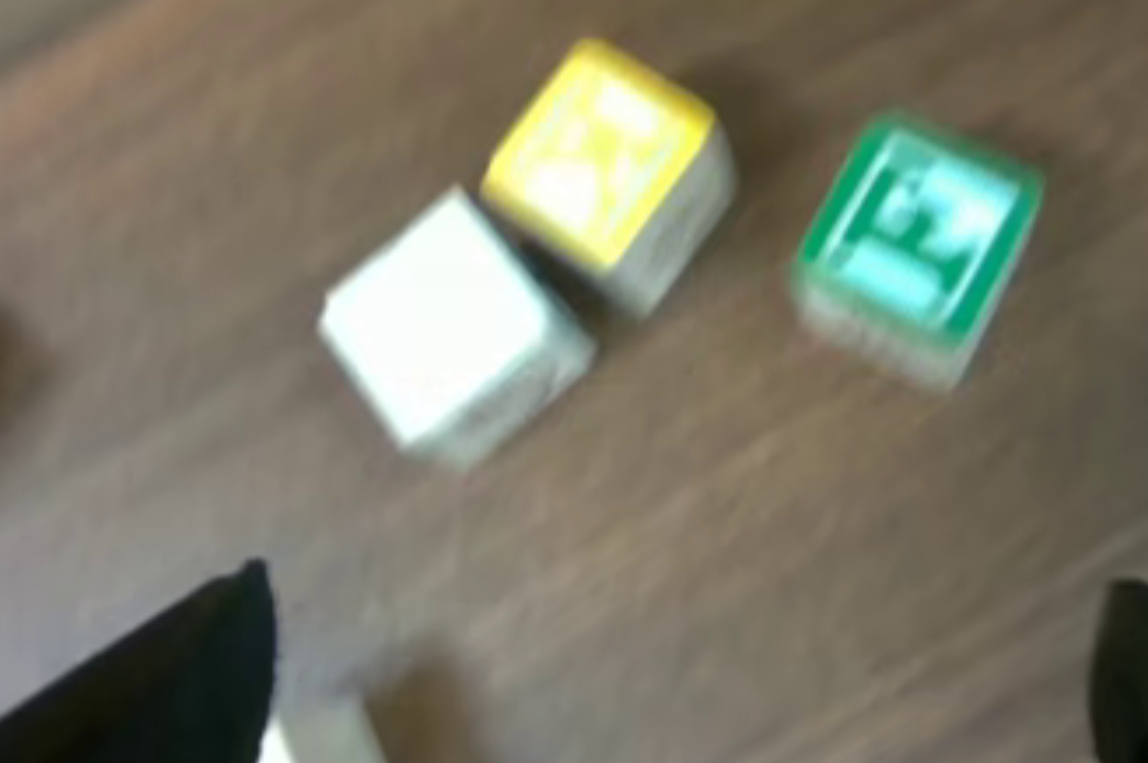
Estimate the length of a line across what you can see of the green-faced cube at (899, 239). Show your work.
Physical size ≈ 3.1 cm
Opposite edges: (824, 203), (1003, 289)
Size in the image = sqrt((1003 - 824)^2 + (289 - 203)^2) = 199 px
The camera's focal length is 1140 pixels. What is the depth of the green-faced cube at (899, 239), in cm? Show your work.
Depth = focal length * physical size / size in the image = 1140 * 3.1 / 199 = 17.8 cm
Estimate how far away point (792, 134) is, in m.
0.22
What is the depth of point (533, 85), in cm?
23.7
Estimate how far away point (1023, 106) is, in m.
0.21
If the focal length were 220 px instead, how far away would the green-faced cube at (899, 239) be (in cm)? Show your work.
Depth = focal length * physical size / size in the image = 220 * 3.1 / 199 = 3.4 cm
